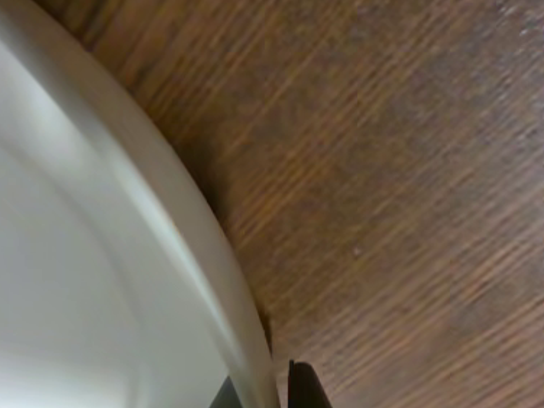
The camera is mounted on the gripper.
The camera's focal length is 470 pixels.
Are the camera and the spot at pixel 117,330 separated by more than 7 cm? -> Yes
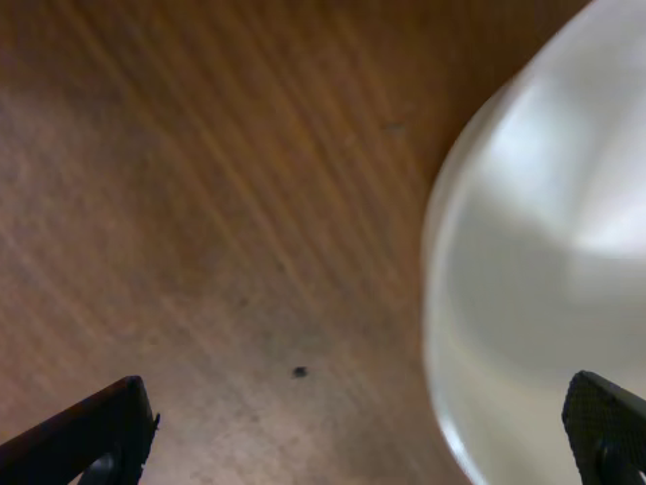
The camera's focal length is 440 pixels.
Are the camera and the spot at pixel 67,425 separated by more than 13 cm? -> No
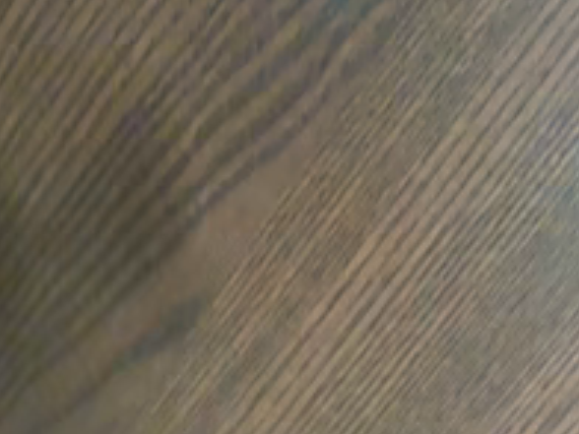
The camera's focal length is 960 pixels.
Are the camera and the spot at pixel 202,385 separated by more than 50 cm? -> No
